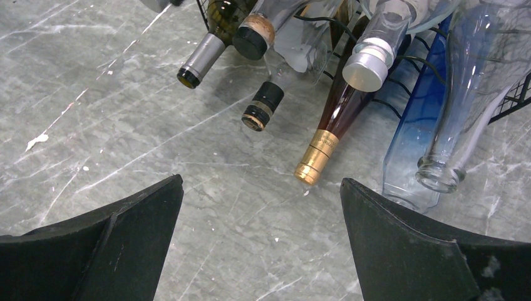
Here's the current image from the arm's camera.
To tow the dark bottle at [347, 100] toward the nearer side edge of the picture, do you pull it right?

yes

Is nudging the dark bottle at [347, 100] to the left in the camera frame the way to close the gap between it and the gripper?

yes

From the middle of the image, which direction, right or left, should a sideways sweep go so that it meets the wine rack at [516, 100] on its way to the border?

right

